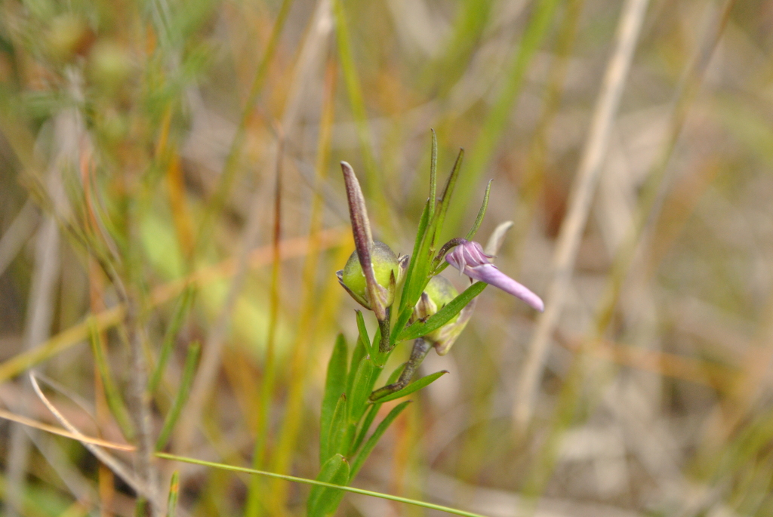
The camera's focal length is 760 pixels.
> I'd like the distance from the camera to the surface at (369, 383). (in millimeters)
75
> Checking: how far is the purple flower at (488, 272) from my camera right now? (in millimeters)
67
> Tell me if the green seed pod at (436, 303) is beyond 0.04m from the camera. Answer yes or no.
yes
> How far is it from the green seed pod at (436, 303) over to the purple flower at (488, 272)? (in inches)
0.3
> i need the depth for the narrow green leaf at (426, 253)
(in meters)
0.068
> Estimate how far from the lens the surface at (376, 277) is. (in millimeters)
70
